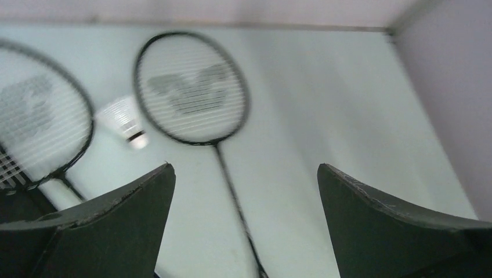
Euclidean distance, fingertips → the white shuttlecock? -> 33.3 centimetres
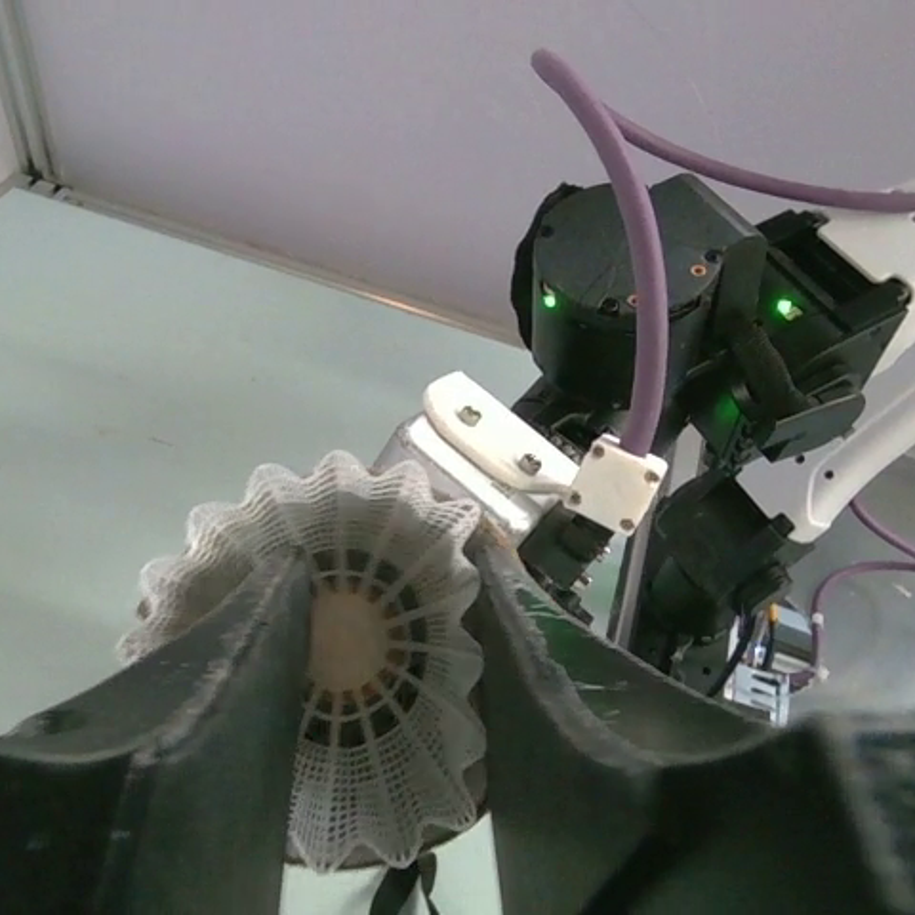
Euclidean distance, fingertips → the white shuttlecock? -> 3.1 centimetres
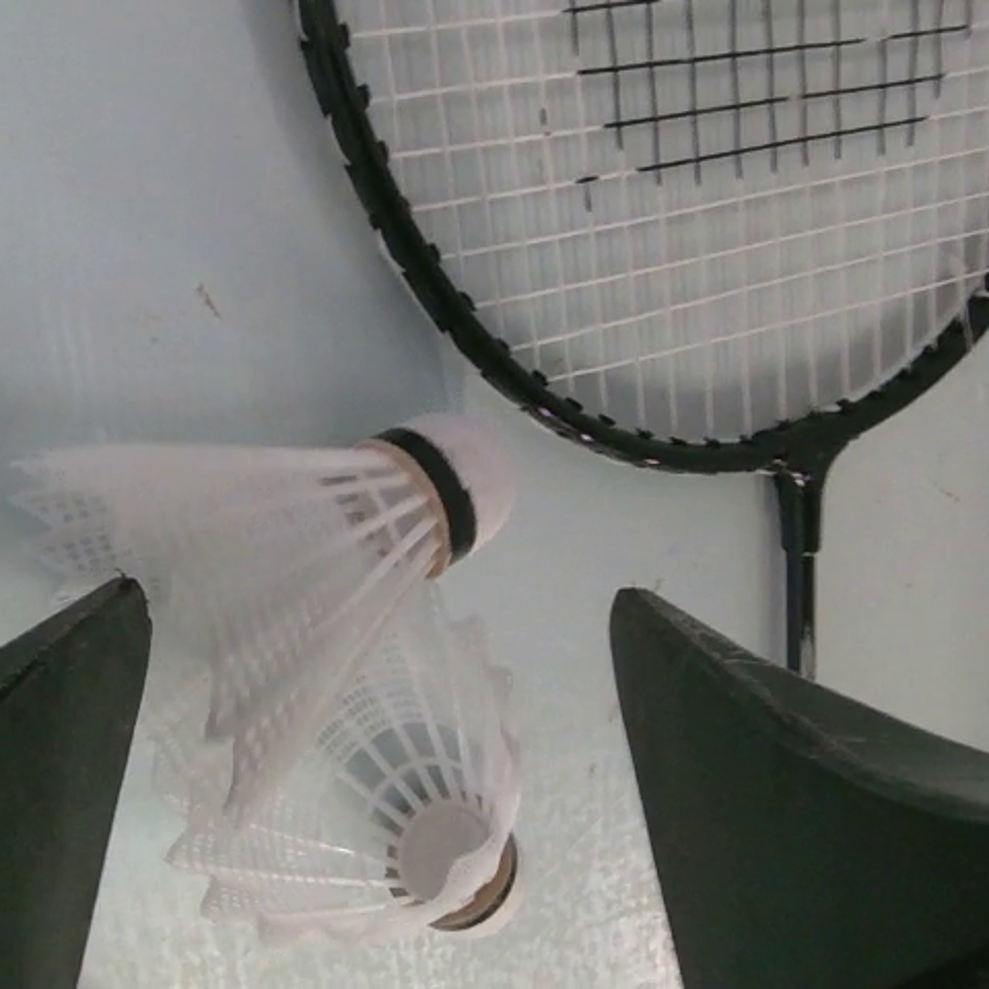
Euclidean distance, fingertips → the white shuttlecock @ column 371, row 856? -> 5.5 centimetres
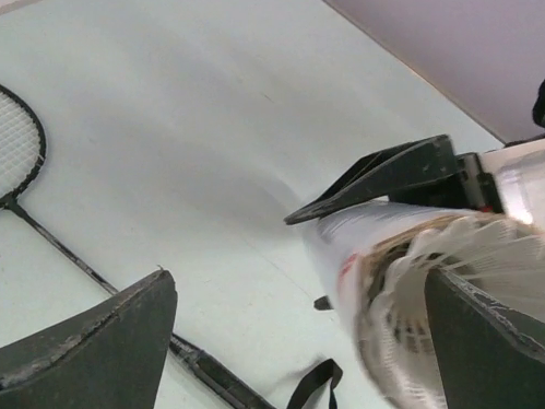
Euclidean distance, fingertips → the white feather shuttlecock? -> 6.1 centimetres
